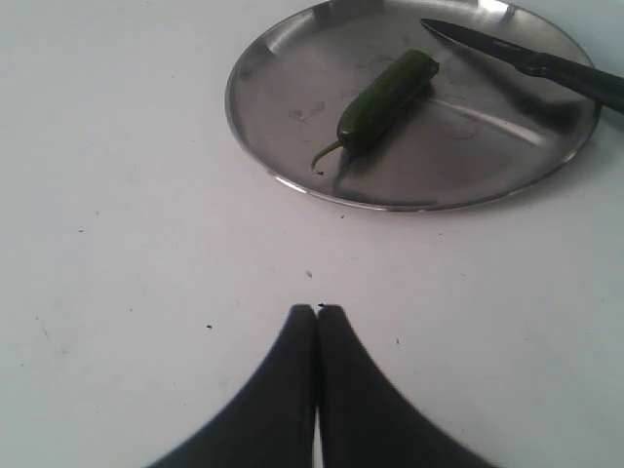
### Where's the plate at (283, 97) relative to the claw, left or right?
left

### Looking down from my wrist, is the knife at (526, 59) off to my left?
nope

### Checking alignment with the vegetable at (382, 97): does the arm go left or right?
right

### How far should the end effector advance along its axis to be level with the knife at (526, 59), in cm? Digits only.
26.1

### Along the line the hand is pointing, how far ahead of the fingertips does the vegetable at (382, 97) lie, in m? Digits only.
0.233

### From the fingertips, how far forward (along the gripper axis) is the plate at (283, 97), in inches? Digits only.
11.1

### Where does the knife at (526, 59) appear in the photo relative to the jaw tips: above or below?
above

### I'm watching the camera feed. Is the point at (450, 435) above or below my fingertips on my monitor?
below

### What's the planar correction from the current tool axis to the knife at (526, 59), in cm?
right 15.2, up 5.2

